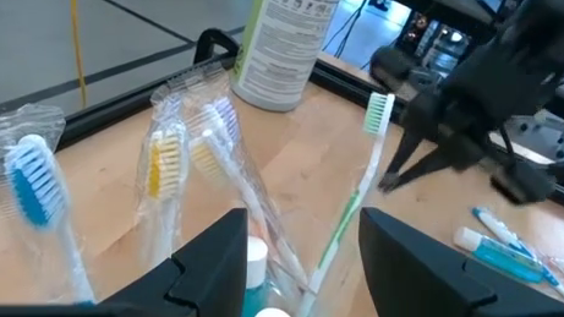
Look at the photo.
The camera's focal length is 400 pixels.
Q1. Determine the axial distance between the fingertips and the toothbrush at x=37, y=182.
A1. Approximately 1.8 centimetres.

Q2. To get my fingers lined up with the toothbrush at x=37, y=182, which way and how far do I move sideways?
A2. About 8.3 centimetres left.

